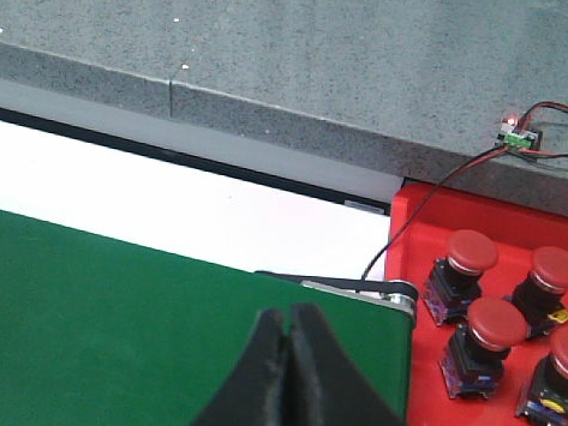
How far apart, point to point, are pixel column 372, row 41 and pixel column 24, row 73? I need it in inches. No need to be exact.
13 in.
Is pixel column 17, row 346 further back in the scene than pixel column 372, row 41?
No.
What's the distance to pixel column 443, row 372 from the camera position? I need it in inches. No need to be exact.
17 in.
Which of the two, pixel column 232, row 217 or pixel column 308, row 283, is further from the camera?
Pixel column 232, row 217.
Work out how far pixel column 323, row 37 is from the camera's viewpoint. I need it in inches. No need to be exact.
24 in.
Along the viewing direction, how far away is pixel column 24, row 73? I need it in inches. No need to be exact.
21 in.
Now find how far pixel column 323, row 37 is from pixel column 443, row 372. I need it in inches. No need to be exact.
14 in.
